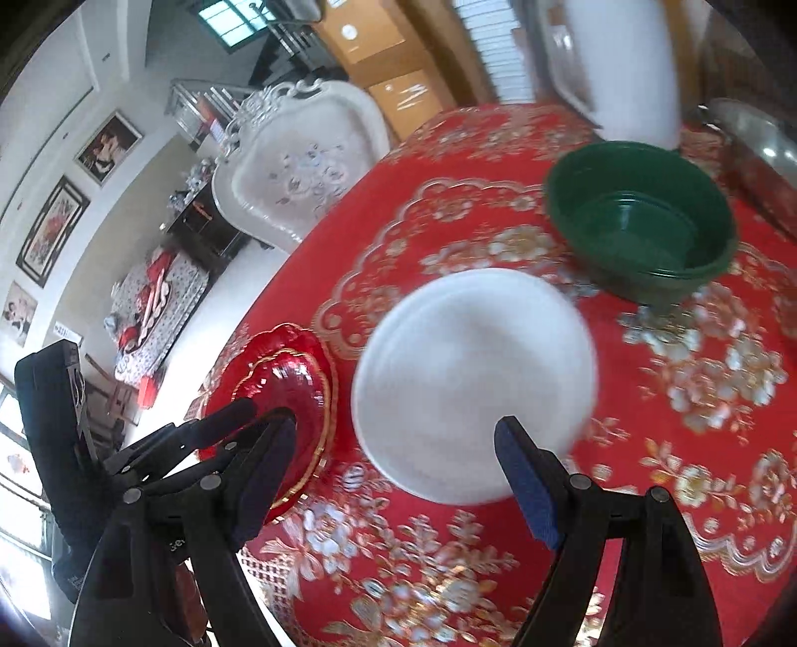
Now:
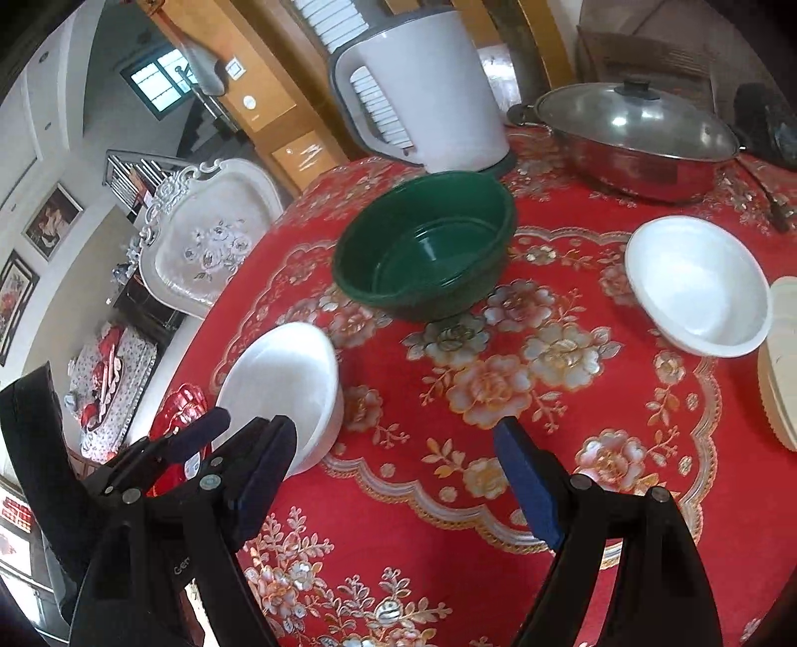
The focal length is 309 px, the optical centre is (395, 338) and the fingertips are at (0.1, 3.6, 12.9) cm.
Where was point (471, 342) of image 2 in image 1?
[685, 338]
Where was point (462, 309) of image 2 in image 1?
[672, 300]
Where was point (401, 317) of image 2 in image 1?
[609, 291]
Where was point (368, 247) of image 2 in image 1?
[566, 194]
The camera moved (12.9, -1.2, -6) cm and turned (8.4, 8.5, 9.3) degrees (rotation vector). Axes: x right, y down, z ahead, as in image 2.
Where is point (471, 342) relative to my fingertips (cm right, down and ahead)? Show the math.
Same point in image 1: (685, 338)
Lens distortion: too large to triangulate
Depth ≈ 24.3 cm
Right of the camera ≈ 6.2 cm
Down from the camera ≈ 0.3 cm
Offset = (right, down, depth) - fingertips = (6.2, 0.3, 24.3) - (0.1, 3.6, 12.9) = (6.1, -3.3, 11.4) cm
Between the fingers? no
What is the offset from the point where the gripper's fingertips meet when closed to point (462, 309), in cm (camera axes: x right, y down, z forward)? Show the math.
Same point in image 1: (672, 300)
Lens distortion: too large to triangulate
Depth ≈ 25.0 cm
Right of the camera ≈ 5.6 cm
Down from the camera ≈ -2.4 cm
Offset = (right, down, depth) - fingertips = (5.6, -2.4, 25.0) - (0.1, 3.6, 12.9) = (5.5, -6.0, 12.1) cm
Between the fingers? no
